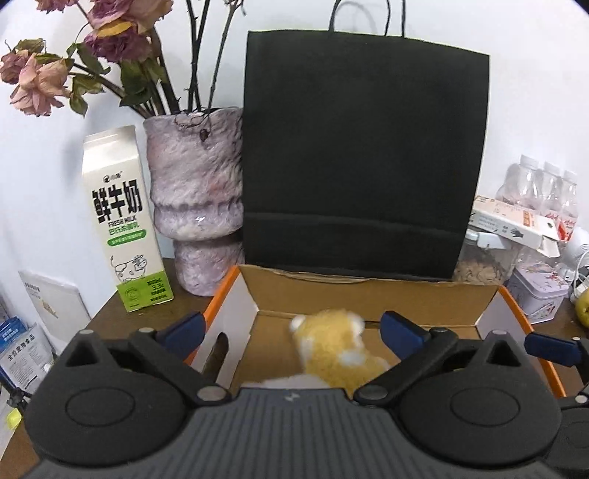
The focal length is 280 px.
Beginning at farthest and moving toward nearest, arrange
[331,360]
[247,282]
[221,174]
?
1. [247,282]
2. [221,174]
3. [331,360]

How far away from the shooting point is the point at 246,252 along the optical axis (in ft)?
1.057

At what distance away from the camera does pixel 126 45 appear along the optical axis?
0.153 meters

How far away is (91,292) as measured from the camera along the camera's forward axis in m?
0.588

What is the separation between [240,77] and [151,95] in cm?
14.0

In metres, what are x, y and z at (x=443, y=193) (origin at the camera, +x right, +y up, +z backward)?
(0.155, 0.054, -0.250)

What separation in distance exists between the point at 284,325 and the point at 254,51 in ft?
0.995

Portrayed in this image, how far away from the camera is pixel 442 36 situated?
25.5 cm

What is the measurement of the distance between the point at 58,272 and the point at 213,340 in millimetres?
709

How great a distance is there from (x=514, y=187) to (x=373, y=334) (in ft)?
1.045

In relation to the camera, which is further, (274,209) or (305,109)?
(274,209)

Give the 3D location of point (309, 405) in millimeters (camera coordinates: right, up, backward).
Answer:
(4, -37, -56)

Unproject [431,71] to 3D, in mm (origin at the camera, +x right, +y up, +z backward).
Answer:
(132, 166, -199)

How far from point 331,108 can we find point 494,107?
0.276m

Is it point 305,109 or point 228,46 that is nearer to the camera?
point 305,109

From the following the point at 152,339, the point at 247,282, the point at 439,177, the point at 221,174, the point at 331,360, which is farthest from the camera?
the point at 247,282

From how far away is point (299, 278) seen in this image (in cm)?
30.0

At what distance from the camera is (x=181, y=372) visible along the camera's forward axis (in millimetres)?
68

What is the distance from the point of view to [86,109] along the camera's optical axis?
0.210 metres

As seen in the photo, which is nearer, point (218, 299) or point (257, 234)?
point (218, 299)

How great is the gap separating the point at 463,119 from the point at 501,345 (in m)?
0.228

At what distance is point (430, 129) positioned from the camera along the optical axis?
225 mm

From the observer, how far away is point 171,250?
39.5 centimetres
